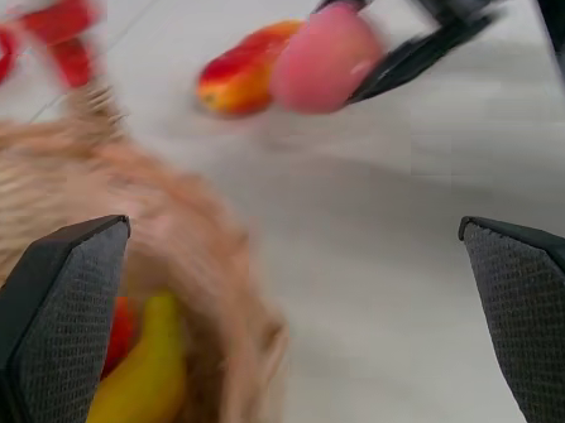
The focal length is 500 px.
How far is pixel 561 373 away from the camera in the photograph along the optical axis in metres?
0.075

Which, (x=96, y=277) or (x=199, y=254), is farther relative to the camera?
(x=199, y=254)

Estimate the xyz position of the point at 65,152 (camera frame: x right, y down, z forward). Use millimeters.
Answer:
(-79, -22, 177)

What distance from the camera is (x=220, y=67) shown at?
1.123 feet

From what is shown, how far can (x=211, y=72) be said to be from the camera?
0.342 metres

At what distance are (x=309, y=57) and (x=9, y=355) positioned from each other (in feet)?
0.774

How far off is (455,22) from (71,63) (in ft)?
0.681

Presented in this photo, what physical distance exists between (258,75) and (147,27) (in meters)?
0.194

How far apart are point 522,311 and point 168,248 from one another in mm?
134

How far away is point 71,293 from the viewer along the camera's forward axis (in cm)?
7.4

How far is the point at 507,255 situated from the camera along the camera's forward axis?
0.089 metres

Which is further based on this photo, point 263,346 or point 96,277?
point 263,346

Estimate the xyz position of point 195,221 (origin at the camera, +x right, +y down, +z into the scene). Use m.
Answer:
(-0.028, 0.003, 0.162)

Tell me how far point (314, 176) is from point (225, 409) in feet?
0.704

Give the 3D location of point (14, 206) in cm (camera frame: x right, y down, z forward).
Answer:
(-11.2, -0.2, 20.3)

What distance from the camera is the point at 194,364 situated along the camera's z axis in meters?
0.209

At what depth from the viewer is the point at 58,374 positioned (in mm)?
69

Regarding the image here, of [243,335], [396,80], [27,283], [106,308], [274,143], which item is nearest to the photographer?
[27,283]

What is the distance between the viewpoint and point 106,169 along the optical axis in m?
0.178

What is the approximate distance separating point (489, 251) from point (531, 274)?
0.014 metres

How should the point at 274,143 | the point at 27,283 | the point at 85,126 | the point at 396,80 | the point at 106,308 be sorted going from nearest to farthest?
1. the point at 27,283
2. the point at 106,308
3. the point at 85,126
4. the point at 396,80
5. the point at 274,143

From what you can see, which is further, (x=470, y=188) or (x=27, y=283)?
(x=470, y=188)

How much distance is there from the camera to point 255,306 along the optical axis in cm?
13.1
